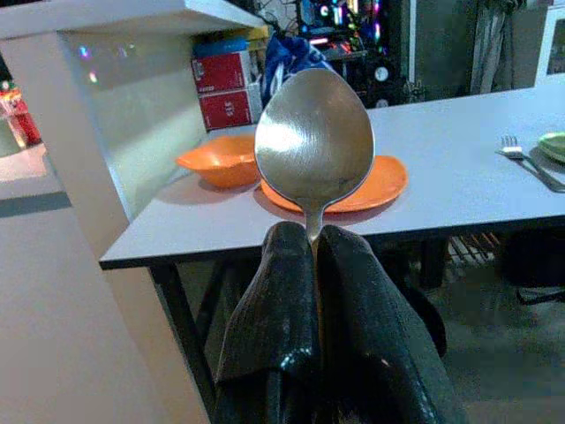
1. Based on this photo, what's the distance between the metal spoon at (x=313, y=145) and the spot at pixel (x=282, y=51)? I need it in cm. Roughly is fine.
106 cm
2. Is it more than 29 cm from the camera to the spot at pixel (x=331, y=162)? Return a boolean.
false
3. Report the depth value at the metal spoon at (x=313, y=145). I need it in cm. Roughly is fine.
13 cm
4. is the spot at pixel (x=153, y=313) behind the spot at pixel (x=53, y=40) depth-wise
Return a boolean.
true
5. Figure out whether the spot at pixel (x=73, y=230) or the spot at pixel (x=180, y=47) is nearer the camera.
the spot at pixel (x=73, y=230)
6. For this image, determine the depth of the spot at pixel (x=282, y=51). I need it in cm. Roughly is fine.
108 cm
